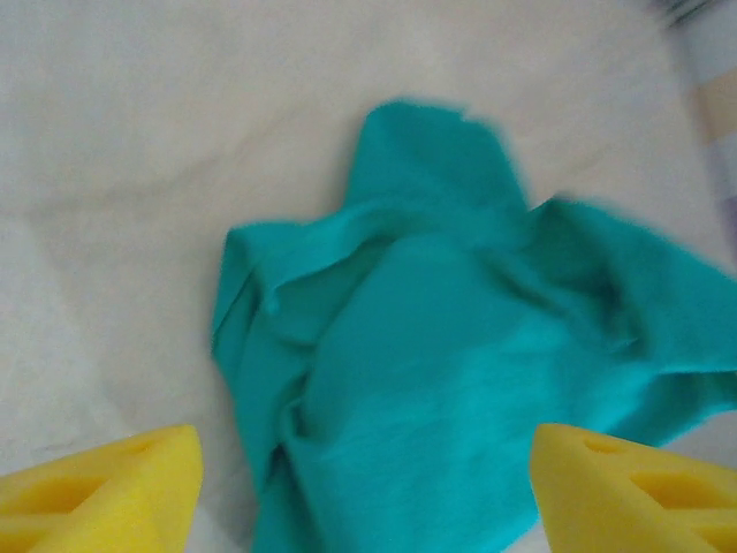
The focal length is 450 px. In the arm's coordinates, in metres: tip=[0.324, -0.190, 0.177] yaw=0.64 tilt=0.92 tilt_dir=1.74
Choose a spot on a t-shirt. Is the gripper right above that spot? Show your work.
T-shirt: at (438, 357)
Where the gripper would land: (202, 441)
Gap right in the picture ≈ 0.083 m
Gap up in the picture ≈ 0.036 m
Picture right, in the arm's axes = (cos(yaw), sin(yaw)) = (cos(0.64), sin(0.64)) = (0.802, 0.597)
Picture up, in the arm's axes = (-sin(yaw), cos(yaw)) = (-0.597, 0.802)
Move = gap right * picture right + gap up * picture up = 0.083 * (0.802, 0.597) + 0.036 * (-0.597, 0.802) = (0.045, 0.078) m
Goal = tip + move = (0.324, -0.190) + (0.045, 0.078) = (0.369, -0.112) m
Length of the move = sqrt(0.045^2 + 0.078^2) = 0.090 m
Lined up (within 0.02 m)? 0.090 >= 0.02, so no
